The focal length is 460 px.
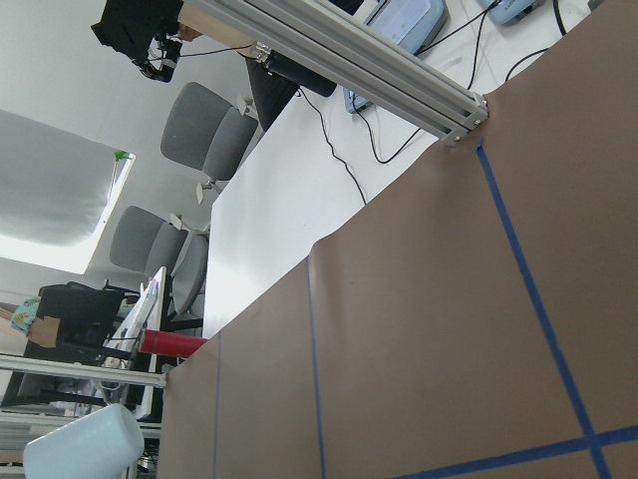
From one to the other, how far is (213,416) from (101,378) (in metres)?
0.441

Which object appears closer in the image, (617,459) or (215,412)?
(617,459)

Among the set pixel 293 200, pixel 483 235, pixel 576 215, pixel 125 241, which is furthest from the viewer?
pixel 125 241

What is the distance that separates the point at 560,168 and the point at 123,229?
2.919 meters

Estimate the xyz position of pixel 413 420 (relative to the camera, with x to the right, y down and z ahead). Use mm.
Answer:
(112, 219, 554)

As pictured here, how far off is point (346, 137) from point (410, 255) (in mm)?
516

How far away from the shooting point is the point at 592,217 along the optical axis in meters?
0.434

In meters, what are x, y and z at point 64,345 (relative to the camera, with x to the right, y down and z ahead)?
(-1.113, 0.469, 2.002)

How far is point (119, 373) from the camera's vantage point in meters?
1.311

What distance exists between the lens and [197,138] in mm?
2479

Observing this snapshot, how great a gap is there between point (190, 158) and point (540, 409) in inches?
93.36

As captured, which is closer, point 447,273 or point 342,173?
point 447,273

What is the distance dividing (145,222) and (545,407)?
2935 mm

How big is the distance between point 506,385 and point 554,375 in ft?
0.172

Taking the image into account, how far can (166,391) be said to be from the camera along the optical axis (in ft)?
4.456

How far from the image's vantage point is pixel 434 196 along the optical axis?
2.040 feet

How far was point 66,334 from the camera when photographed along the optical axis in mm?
2039

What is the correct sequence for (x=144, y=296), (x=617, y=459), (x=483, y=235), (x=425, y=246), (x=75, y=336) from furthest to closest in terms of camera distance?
(x=144, y=296)
(x=75, y=336)
(x=425, y=246)
(x=483, y=235)
(x=617, y=459)

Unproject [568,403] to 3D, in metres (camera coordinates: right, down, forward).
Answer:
(0.221, 0.147, 0.409)

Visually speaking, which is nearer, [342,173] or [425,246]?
[425,246]

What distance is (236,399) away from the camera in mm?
964

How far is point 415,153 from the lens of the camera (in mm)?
849

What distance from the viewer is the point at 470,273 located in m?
0.539
